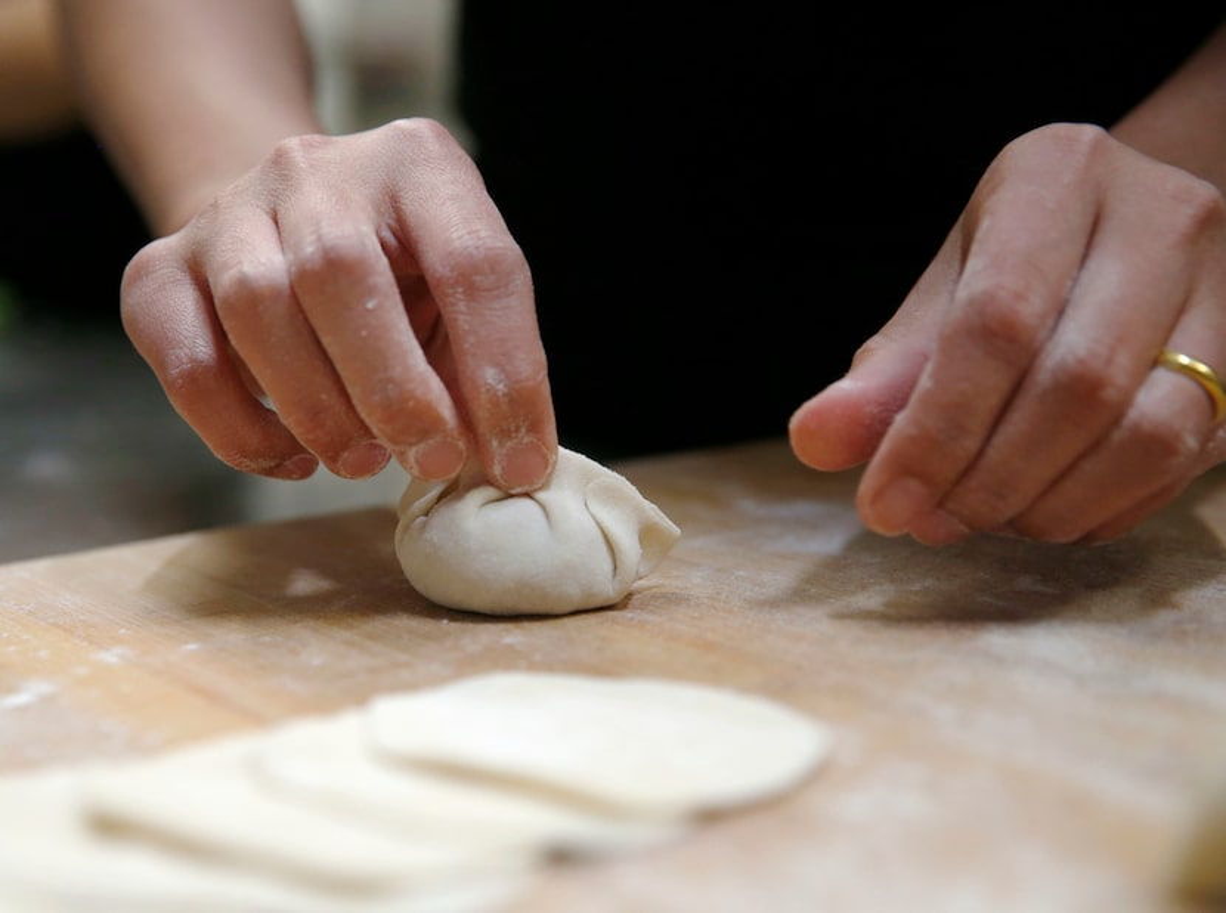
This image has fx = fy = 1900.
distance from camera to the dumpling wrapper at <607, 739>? Estimated at 13.6 inches.
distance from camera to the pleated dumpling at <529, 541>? Estimated at 17.1 inches.
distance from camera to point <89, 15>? Estimated at 22.4 inches.
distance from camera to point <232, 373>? Estimated at 17.7 inches.
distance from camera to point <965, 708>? Estimated at 14.7 inches.
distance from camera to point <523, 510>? Estimated at 17.4 inches.
